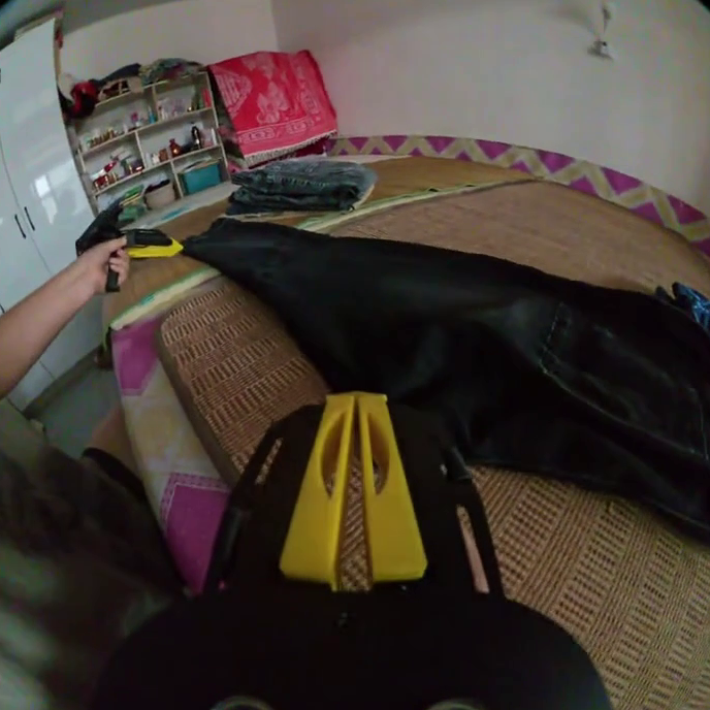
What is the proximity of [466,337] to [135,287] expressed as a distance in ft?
2.88

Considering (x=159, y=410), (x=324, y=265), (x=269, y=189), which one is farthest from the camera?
(x=269, y=189)

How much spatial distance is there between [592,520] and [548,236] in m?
0.77

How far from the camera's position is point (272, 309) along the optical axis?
18.82 inches

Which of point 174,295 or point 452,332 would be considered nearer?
point 452,332

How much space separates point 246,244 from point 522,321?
0.72m

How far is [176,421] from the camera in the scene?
1.069ft

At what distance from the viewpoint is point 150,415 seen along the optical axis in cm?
34.1

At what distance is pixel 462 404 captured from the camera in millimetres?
280

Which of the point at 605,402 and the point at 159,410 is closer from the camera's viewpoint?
the point at 605,402

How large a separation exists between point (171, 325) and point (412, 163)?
190.9cm

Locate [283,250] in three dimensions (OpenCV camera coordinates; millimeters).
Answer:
(-170, -253, 677)

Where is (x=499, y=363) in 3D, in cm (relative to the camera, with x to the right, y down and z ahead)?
(15.8, 0.6, 29.9)

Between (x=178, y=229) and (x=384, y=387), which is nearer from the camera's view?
(x=384, y=387)

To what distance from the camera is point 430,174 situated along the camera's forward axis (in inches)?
54.80

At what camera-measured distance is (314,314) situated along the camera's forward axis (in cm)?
42.4

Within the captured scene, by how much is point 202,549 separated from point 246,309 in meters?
0.39

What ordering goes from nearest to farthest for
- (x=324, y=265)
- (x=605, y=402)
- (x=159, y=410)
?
(x=605, y=402), (x=159, y=410), (x=324, y=265)

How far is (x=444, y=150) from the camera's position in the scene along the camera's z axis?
6.573ft

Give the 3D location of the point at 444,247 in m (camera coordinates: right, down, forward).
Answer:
(0.201, -0.250, 0.637)

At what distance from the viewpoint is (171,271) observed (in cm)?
74.3

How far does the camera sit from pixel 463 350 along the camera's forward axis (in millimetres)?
316

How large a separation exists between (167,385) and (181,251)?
711mm
